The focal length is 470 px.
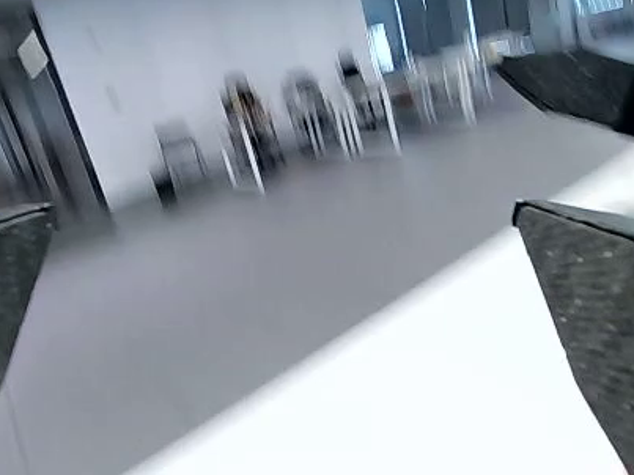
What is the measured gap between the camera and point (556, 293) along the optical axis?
0.269ft

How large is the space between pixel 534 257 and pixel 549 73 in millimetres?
147

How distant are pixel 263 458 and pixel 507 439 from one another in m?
0.21

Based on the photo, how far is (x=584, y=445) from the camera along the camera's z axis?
38.3 centimetres

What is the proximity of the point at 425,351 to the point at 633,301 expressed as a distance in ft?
1.61

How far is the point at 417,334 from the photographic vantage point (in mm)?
563

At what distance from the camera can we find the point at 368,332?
0.59 metres

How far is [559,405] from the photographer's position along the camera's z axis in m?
0.43

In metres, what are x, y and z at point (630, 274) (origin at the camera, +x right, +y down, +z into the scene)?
(0.042, 0.005, 0.064)

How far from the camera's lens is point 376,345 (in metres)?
0.56

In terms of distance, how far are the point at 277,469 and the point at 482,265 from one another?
402 millimetres

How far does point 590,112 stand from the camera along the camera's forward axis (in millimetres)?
199

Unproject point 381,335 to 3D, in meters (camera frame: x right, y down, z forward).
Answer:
(0.077, 0.117, 0.575)

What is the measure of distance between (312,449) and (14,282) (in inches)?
16.00

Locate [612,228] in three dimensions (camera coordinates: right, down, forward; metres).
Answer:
(0.042, -0.001, 0.067)

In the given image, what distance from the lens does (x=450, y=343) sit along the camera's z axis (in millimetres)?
535

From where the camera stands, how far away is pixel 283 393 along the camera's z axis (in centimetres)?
51.9
